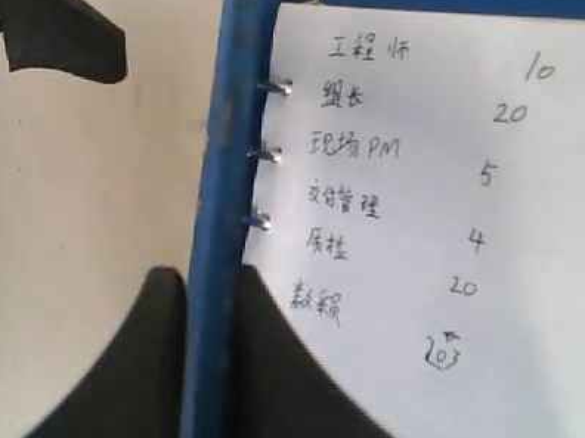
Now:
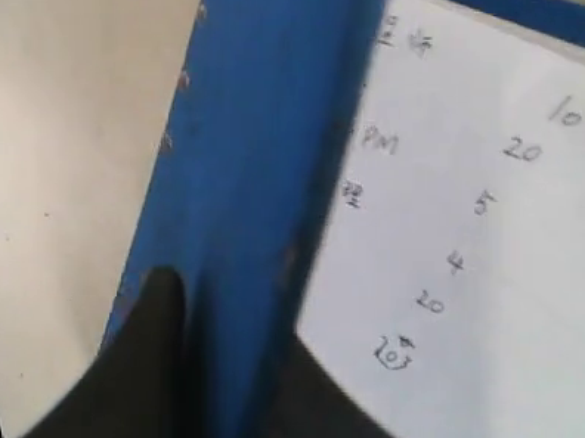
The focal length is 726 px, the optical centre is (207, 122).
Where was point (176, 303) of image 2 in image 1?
on the gripper
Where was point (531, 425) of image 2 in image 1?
out of view
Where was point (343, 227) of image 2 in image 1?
hidden
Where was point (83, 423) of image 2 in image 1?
on the gripper
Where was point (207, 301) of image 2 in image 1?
on the gripper
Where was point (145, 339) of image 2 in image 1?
on the gripper
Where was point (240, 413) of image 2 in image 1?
on the gripper
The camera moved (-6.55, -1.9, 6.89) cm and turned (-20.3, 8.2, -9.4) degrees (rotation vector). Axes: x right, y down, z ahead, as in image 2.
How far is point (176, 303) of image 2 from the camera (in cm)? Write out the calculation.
Same point in image 1: it moves with the camera, so can't triangulate
Depth by eye ≈ 10.1 cm
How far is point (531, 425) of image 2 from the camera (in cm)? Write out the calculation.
Same point in image 1: out of view, so can't triangulate
Depth by eye ≈ 15.5 cm
